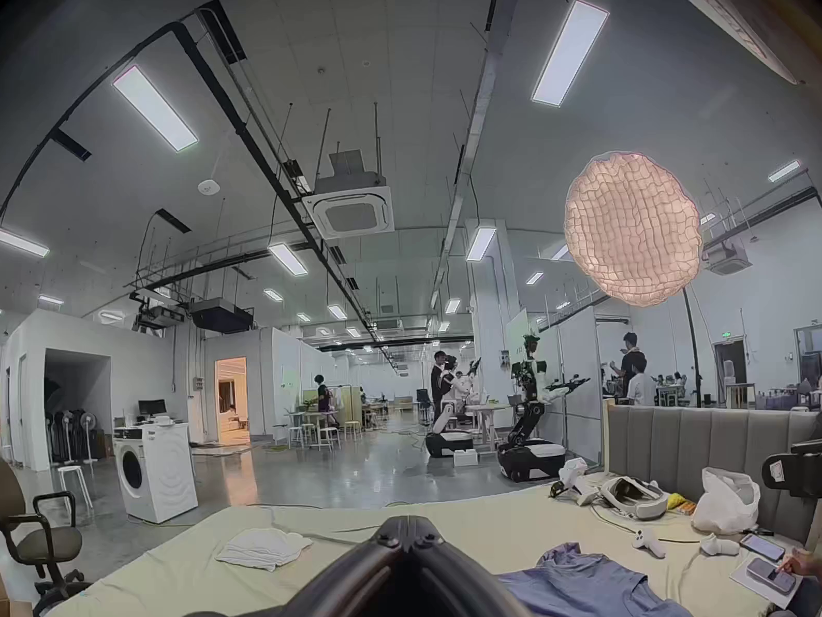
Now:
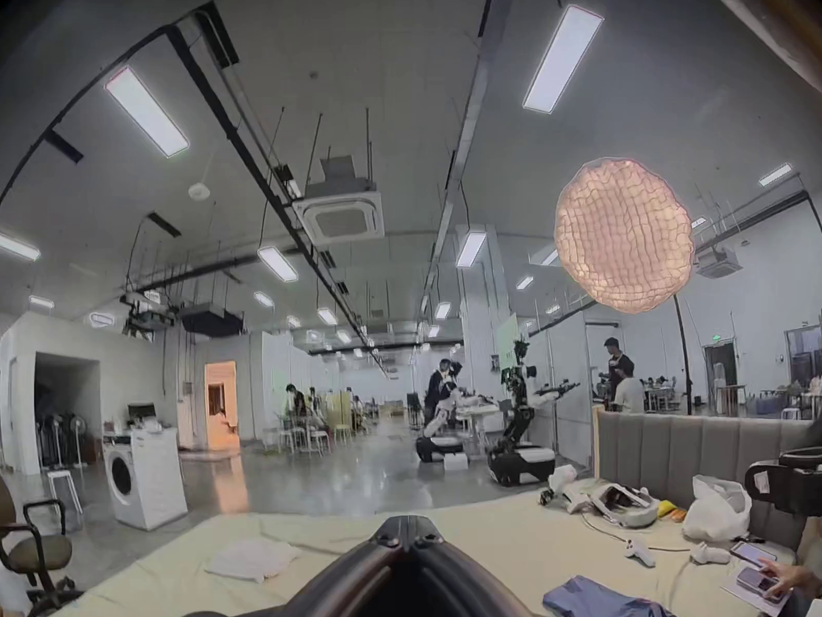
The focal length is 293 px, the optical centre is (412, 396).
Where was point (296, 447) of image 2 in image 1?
[306, 442]
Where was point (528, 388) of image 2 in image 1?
[538, 383]
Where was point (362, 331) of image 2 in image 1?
[372, 327]
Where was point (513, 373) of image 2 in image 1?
[523, 368]
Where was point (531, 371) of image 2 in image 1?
[541, 366]
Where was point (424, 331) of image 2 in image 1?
[434, 327]
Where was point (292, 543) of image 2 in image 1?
[303, 533]
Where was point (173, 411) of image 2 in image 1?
[183, 406]
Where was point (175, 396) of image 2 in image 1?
[185, 392]
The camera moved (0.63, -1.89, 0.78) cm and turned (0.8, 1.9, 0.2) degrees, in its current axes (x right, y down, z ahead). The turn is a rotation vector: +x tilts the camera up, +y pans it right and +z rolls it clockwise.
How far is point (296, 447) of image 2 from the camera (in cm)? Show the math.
Same point in image 1: (306, 442)
Lens distortion: small
Without the rotation = (306, 442) rotated by (-0.8, -1.9, -0.2) degrees = (295, 447)
Disparity in x = 295 - 296 = -1 px, too small to triangulate
Estimated depth ≈ 596.4 cm
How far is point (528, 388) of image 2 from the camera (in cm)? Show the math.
Same point in image 1: (538, 383)
Lens distortion: small
Without the rotation = (538, 383) rotated by (-0.8, -1.9, -0.2) degrees = (527, 387)
Disparity in x = 527 - 528 = -1 px, too small to triangulate
Estimated depth ≈ 284.5 cm
